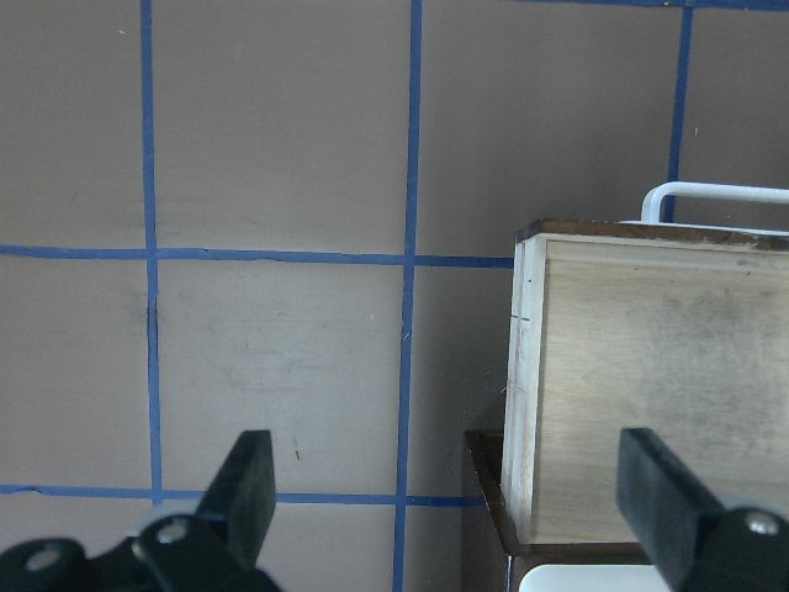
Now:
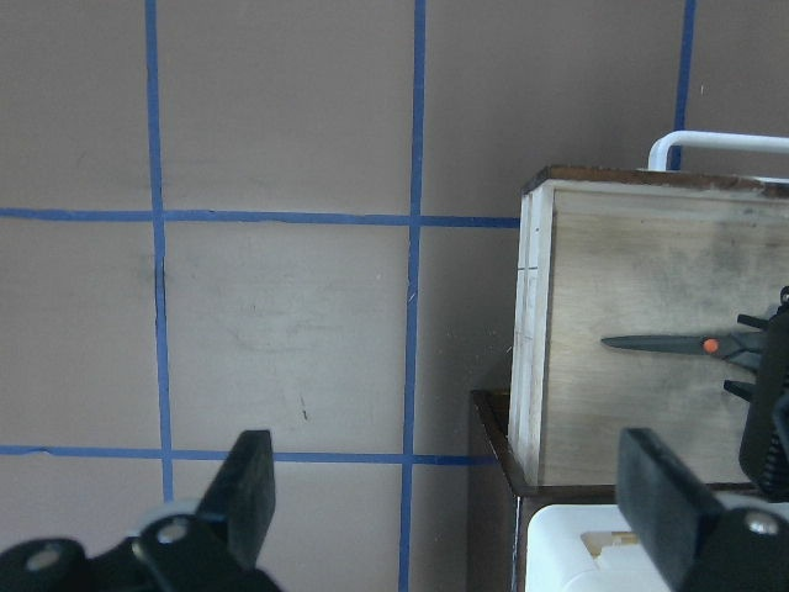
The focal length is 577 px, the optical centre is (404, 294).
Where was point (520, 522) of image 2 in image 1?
[511, 581]
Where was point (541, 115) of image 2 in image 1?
[536, 156]
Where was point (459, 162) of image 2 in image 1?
[453, 202]
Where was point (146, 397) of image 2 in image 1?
[136, 436]
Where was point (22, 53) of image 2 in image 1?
[18, 93]
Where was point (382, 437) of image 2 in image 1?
[375, 477]
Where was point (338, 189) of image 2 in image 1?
[332, 229]
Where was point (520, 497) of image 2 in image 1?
[511, 556]
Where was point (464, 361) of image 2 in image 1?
[458, 402]
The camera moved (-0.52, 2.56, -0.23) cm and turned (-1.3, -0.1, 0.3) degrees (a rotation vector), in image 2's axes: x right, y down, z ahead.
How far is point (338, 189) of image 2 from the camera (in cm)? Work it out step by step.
In image 1: (332, 229)
Lens distortion: small
Corrected for the turn = (332, 229) rotated by (1.3, 0.1, -0.3) degrees = (332, 216)
Shift in y = 216 - 189 = 27 px
Pixels from centre = 216 - 294 = -78 px
Depth = (focal length × move down - pixels from centre × move ahead) / shift = (577 × 2.56 - (-78) × (-0.23)) / 27 = (1477.12 - 17.94) / 27 = 1459.18 / 27 = 54.0 cm
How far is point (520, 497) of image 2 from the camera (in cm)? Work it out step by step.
In image 1: (511, 556)
Lens distortion: small
Corrected for the turn = (511, 556) rotated by (1.3, 0.1, -0.3) degrees = (512, 540)
Shift in y = 540 - 497 = 43 px
Pixels from centre = 540 - 294 = 246 px
Depth = (focal length × move down - pixels from centre × move ahead) / shift = (577 × 2.56 - 246 × (-0.23)) / 43 = (1477.12 - (-56.58)) / 43 = 1533.7 / 43 = 35.7 cm
